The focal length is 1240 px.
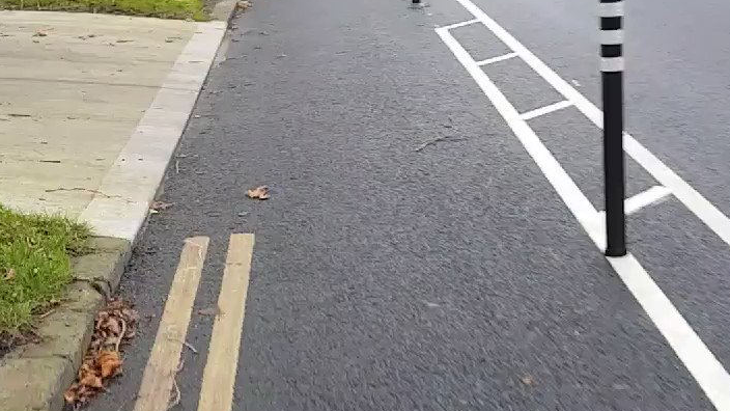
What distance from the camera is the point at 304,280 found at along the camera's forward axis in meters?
5.43

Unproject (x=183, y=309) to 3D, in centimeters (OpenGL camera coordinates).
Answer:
(-75, -43, -514)

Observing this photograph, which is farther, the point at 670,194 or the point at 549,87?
the point at 549,87

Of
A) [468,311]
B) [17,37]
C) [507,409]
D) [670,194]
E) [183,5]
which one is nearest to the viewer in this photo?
[507,409]

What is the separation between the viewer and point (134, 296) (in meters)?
5.33

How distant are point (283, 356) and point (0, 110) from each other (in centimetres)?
462

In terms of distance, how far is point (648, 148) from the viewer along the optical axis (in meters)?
7.47

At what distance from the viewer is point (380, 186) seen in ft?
22.7

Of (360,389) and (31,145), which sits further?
(31,145)

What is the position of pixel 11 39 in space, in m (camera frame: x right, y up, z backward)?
(-3.27, 1.53, -11.54)

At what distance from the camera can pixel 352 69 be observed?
10772mm

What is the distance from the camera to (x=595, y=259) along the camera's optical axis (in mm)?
5537

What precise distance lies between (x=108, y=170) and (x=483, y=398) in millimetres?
3532

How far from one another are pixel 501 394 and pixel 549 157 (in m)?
3.32

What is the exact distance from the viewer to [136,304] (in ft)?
17.2

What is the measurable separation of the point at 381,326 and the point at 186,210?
6.76 feet

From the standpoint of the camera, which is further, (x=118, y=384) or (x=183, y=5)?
(x=183, y=5)

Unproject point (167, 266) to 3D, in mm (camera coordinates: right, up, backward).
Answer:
(-900, -276, -5687)

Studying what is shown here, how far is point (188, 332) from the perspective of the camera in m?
4.89

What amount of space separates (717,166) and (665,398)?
10.3 feet

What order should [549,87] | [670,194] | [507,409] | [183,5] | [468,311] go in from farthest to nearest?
[183,5] > [549,87] > [670,194] > [468,311] > [507,409]

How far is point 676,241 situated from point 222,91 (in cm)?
511

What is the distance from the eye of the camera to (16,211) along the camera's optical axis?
238 inches
